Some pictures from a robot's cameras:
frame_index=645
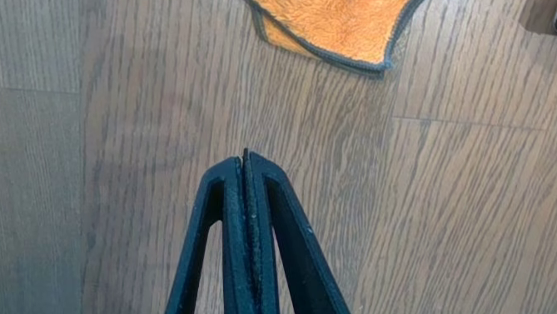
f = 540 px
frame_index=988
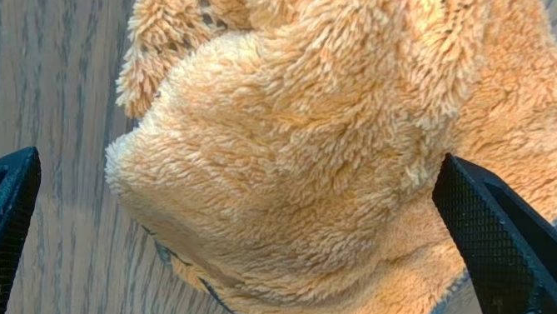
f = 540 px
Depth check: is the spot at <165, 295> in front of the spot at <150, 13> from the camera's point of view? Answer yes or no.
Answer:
No.
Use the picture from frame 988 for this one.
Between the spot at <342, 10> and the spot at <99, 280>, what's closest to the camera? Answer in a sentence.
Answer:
I'd say the spot at <342, 10>.
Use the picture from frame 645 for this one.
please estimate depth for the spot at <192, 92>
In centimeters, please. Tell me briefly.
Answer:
43.2 cm.
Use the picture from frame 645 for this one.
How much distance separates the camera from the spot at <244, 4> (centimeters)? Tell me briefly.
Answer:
Somewhere near 41.6 cm.
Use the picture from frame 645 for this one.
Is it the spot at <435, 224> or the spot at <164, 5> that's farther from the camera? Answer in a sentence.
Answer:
The spot at <435, 224> lies farther out.
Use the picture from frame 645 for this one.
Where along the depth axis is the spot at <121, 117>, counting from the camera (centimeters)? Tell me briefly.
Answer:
43.3 cm, roughly.
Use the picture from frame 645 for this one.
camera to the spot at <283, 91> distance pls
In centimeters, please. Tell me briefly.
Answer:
About 43.8 cm.
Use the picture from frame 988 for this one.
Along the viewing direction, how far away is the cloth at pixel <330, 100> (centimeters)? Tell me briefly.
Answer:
Depth: 9.8 cm.
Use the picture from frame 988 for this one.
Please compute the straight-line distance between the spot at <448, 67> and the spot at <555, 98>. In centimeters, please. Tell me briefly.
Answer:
Roughly 4.3 cm.
